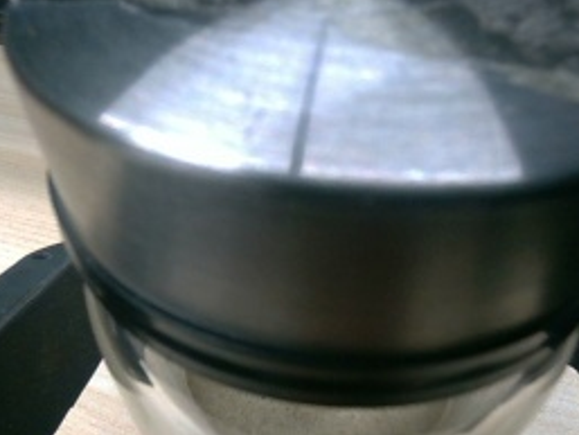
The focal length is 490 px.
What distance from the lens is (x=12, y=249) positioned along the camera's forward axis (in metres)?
0.168

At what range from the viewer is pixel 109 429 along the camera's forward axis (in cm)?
12.7

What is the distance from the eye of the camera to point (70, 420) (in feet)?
0.420

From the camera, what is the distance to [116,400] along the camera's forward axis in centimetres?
13.2

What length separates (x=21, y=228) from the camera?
17.4cm
